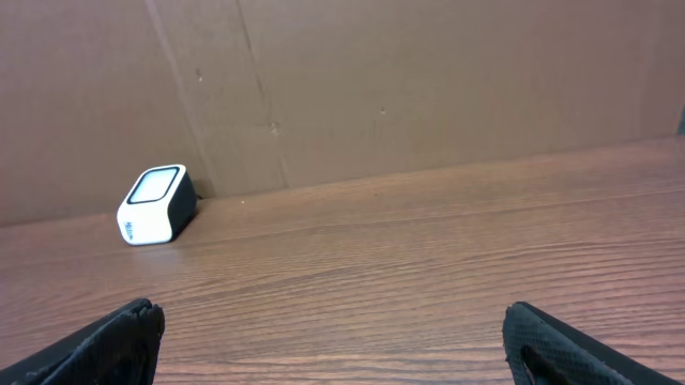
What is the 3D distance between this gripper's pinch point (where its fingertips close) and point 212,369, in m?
0.278

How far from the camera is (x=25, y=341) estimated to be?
0.395 meters

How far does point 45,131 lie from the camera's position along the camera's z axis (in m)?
0.658

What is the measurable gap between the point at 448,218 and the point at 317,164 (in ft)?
0.885

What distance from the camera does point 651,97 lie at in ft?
1.776

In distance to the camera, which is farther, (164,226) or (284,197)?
(284,197)

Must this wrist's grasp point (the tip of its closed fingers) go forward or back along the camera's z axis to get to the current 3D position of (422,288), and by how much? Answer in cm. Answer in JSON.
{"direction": "forward", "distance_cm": 26.2}

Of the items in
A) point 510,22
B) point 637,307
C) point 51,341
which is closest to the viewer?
point 637,307

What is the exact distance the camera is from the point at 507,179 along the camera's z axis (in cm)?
53.3

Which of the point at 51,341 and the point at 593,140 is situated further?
the point at 593,140

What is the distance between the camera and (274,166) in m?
0.648

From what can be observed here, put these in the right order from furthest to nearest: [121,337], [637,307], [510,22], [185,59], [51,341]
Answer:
[185,59] > [510,22] > [51,341] > [637,307] > [121,337]

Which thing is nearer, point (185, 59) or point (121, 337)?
point (121, 337)

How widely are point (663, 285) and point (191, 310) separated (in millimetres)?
467

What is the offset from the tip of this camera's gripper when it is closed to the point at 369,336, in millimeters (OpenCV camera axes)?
(28, 97, 220)

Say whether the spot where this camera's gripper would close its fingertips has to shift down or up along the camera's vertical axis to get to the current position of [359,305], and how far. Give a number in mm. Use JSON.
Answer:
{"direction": "down", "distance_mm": 81}

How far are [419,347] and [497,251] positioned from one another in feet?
0.511

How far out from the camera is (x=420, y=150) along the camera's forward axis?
0.611 m

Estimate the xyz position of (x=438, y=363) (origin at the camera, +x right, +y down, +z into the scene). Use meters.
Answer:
(0.080, 0.139, 0.278)

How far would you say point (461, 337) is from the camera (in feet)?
0.970

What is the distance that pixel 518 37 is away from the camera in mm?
519

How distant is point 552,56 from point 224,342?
596 mm

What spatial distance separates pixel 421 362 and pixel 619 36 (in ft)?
1.815

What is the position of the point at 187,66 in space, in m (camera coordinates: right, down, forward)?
(-0.253, -0.208, 0.576)

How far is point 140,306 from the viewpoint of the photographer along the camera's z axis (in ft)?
0.285

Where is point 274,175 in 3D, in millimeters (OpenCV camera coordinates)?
(-122, -29, 656)

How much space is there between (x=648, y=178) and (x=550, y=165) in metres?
0.119
